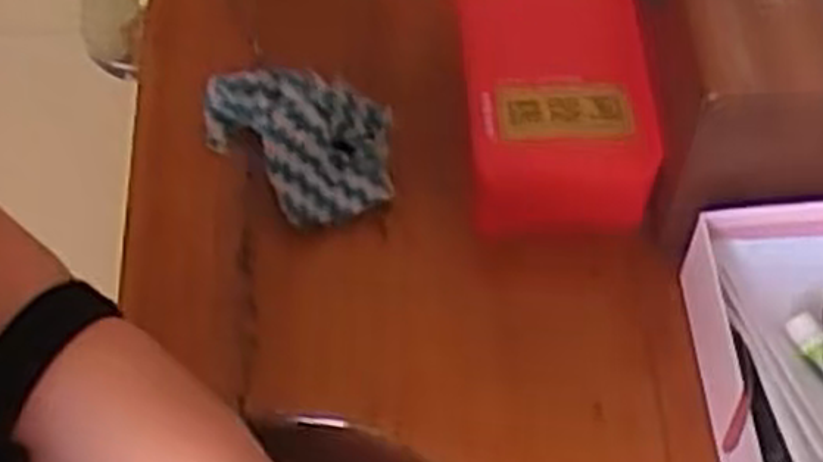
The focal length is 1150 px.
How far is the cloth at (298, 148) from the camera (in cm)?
74.5
